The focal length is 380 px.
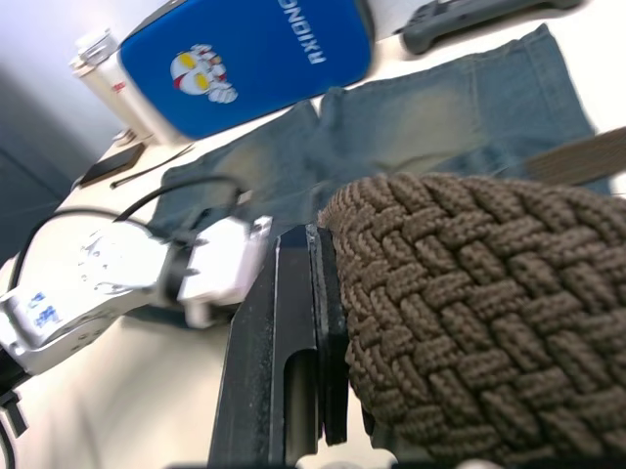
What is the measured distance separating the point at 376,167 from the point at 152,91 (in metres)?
0.45

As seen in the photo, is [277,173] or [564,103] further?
[277,173]

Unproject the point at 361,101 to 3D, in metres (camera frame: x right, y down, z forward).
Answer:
(0.072, -0.178, 0.520)

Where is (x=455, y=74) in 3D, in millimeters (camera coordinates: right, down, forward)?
(177, -189, 456)

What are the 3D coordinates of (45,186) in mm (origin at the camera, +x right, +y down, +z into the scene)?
(-601, -104, 870)

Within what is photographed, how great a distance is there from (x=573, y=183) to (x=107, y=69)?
0.72 m

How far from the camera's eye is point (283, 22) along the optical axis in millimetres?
528

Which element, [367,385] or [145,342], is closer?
[367,385]

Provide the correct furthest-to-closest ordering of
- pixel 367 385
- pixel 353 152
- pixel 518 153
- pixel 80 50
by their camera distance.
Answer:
pixel 80 50, pixel 353 152, pixel 518 153, pixel 367 385

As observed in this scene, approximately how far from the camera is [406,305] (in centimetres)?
5.8

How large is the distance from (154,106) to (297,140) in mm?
303

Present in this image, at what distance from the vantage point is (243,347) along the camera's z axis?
0.202 feet

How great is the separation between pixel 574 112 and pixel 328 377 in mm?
381

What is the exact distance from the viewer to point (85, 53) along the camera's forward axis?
26.03 inches

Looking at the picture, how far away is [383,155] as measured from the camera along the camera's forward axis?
1.363 ft

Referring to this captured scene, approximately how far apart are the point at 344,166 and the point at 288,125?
179 millimetres

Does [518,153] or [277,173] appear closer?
[518,153]

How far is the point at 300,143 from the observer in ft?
1.72

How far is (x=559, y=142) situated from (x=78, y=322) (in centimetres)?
40.1

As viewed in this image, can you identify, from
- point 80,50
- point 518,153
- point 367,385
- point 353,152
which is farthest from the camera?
point 80,50

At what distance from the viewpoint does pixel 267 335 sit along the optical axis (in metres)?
0.06

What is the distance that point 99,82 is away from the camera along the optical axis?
0.72 meters

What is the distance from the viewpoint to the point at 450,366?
0.06 m
